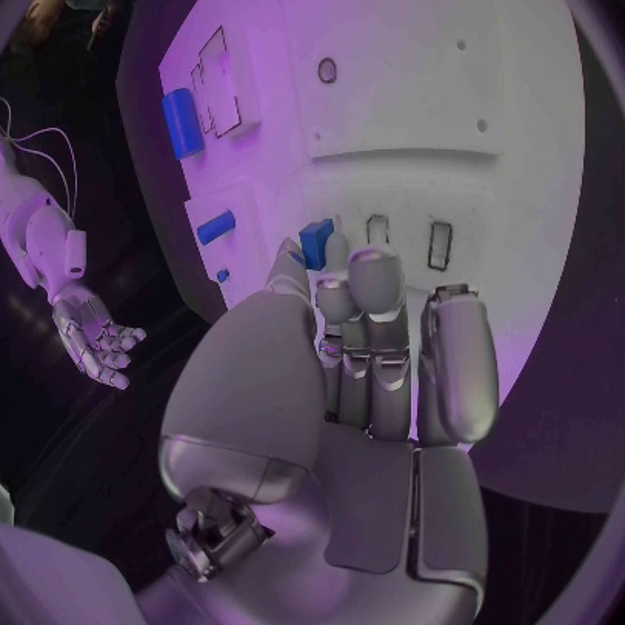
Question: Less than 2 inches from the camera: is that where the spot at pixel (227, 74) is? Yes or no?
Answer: No.

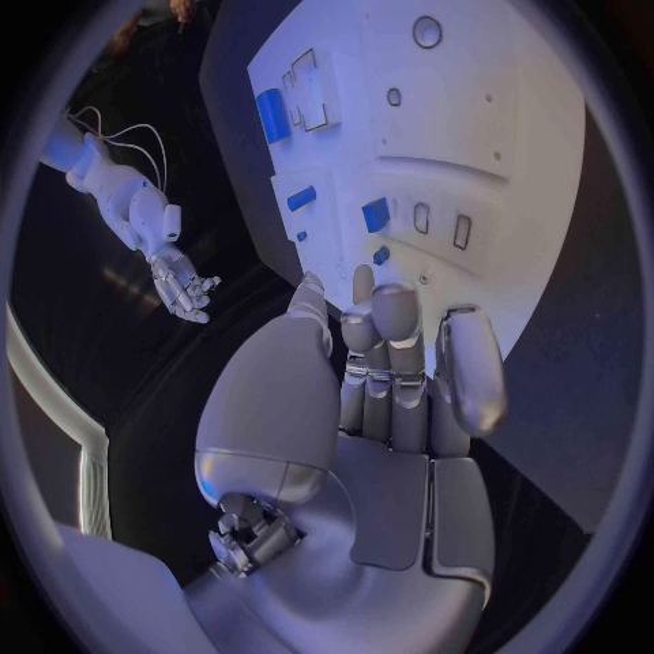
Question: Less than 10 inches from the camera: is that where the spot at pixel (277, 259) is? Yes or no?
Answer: No.

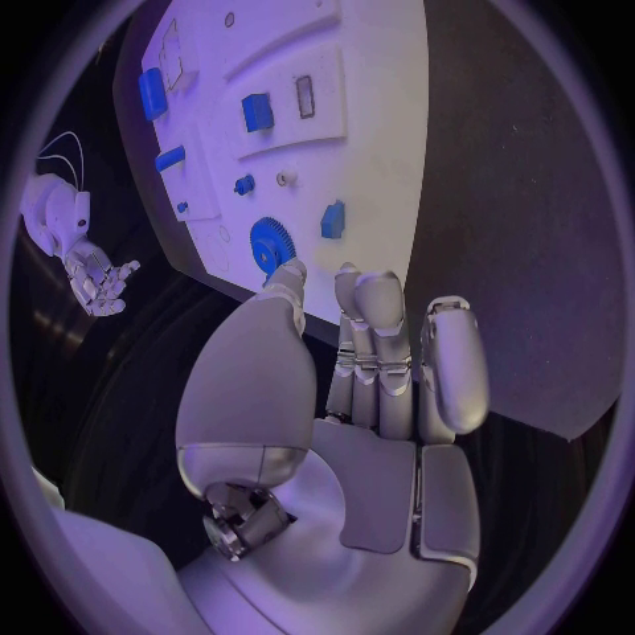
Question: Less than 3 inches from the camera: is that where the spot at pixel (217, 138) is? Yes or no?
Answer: No.

